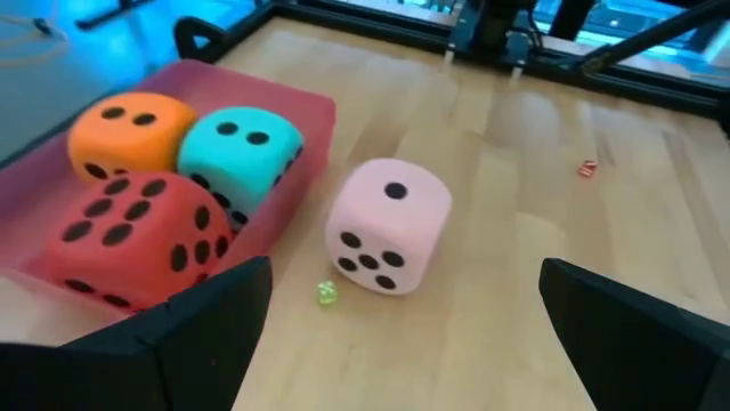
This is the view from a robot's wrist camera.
What does the arm have to do, in the gripper's frame, to bring its fingertips to the tiny green bead at (x=326, y=295)? Answer in a sentence. It needs 4.3 cm to the left, 10.7 cm down and 15.4 cm forward.
